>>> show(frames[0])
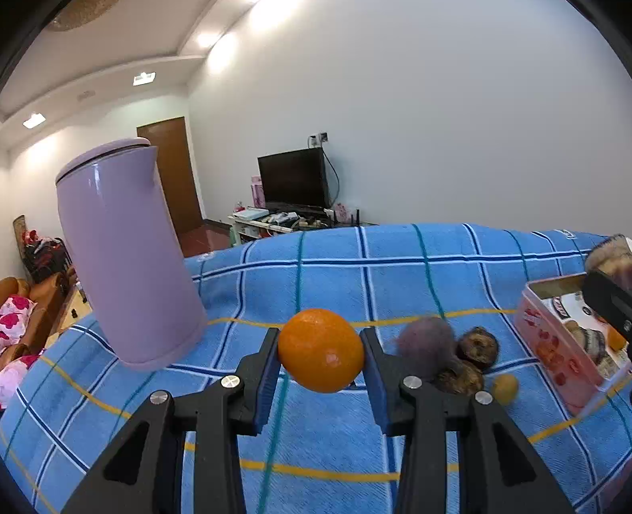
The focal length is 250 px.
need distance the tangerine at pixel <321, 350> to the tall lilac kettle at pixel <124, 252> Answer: 0.20 metres
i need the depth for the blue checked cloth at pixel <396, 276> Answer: 0.28 metres
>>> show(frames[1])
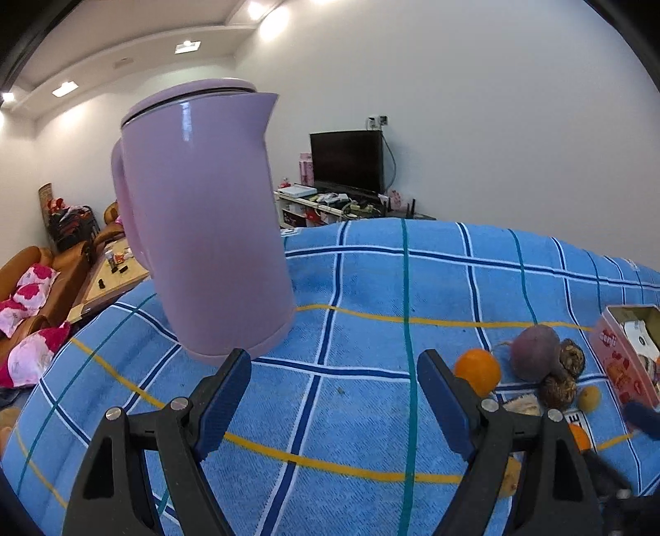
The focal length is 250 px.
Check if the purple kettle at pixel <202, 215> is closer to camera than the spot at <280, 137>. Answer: yes
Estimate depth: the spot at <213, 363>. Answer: 0.21 metres
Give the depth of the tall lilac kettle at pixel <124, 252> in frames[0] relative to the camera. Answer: 0.17 metres
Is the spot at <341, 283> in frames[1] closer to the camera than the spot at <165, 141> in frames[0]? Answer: yes
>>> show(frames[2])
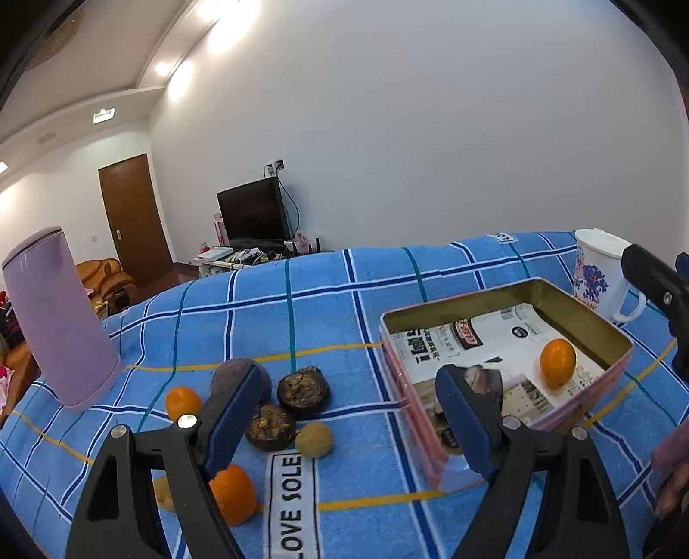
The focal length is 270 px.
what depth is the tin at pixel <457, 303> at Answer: 0.24 metres
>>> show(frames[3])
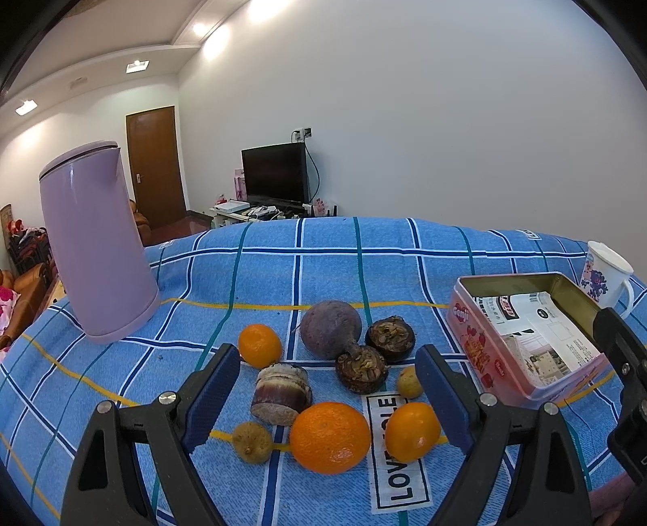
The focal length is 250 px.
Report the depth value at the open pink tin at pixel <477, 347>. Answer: 0.18 metres
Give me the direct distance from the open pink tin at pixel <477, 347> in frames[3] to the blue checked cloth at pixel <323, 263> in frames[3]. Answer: 0.20 metres
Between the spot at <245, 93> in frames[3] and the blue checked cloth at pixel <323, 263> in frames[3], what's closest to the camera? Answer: the blue checked cloth at pixel <323, 263> in frames[3]
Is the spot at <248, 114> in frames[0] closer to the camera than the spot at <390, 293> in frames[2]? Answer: no
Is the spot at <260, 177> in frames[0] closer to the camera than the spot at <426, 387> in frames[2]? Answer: no
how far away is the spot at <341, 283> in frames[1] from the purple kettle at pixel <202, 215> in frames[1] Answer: 0.17 metres
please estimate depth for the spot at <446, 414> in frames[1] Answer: 0.08 metres
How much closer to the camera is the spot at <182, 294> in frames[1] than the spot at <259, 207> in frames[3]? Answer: 1.75 metres
